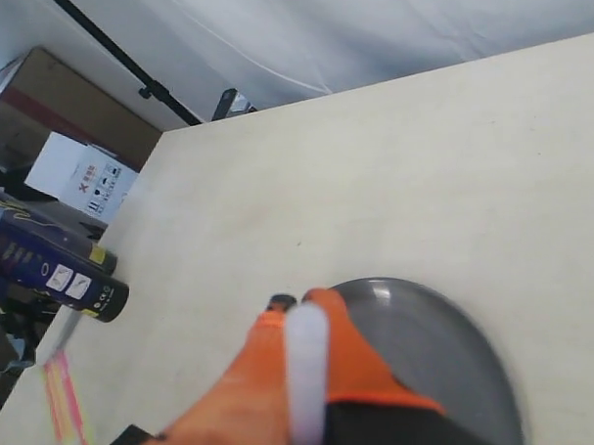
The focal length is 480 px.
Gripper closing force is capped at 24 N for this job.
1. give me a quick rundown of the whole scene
A gripper is over a pale tabletop, partly covering a round dark item. Cylindrical containers, a cardboard box and a white item with printed symbols are grouped on the left. A light sheet or curtain hangs behind the table.
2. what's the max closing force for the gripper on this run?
24 N
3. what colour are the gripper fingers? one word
Orange
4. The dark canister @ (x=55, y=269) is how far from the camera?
approximately 65.1cm
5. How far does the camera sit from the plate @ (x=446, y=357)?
approximately 37.4cm
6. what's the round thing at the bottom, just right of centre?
It's a dark grey plate or shallow dish.
